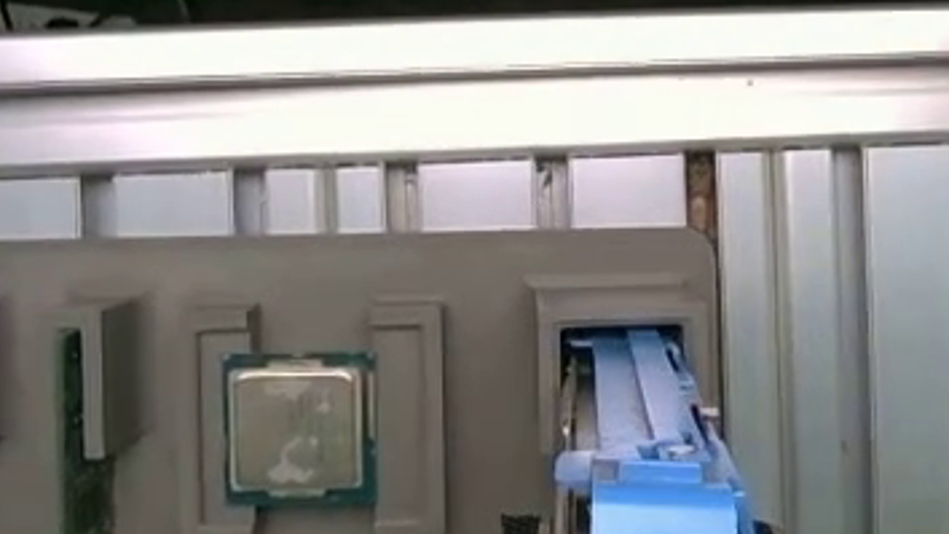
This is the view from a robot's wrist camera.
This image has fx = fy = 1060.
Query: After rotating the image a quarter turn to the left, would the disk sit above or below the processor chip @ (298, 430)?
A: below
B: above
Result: B
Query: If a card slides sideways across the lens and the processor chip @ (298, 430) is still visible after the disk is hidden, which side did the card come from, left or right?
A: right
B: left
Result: A
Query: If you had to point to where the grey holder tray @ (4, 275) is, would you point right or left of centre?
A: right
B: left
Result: B
